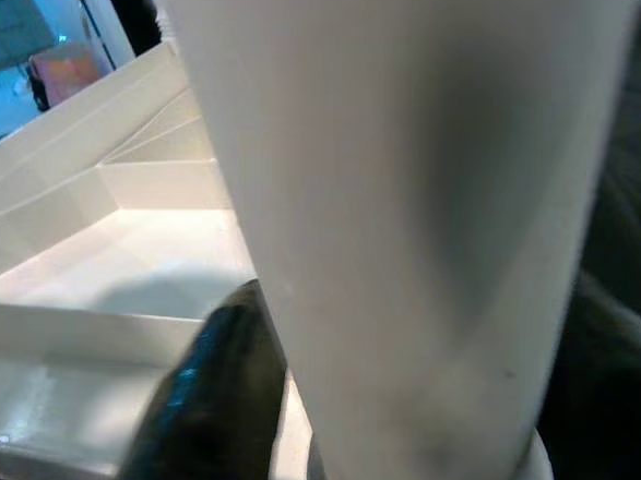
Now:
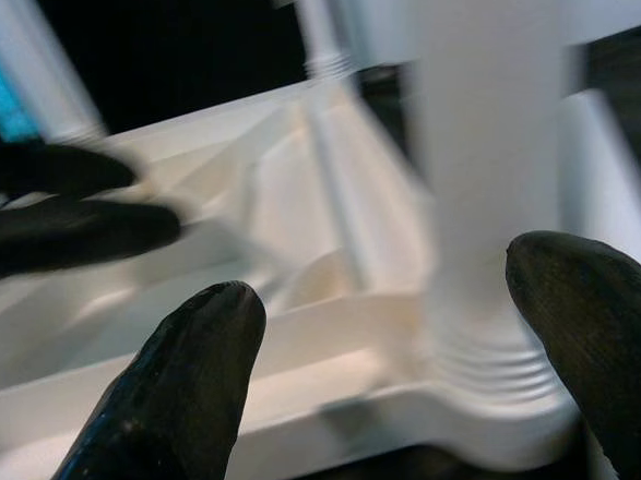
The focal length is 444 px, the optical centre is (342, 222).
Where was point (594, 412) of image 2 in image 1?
on the gripper
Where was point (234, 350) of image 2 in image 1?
on the gripper
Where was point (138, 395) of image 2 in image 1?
on the gripper
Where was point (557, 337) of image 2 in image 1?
on the gripper
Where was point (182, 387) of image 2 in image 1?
on the gripper
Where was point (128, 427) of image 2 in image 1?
on the gripper
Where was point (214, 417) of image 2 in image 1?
on the gripper
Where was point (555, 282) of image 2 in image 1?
on the gripper
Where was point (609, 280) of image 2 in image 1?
on the gripper
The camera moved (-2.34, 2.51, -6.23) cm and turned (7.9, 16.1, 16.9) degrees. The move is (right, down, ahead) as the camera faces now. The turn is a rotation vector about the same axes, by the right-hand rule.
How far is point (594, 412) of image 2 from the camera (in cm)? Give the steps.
Match in image 1: it moves with the camera, so can't triangulate
Depth by eye: about 7.4 cm
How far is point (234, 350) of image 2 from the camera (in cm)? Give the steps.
Match in image 1: it moves with the camera, so can't triangulate
Depth by eye: about 8.6 cm
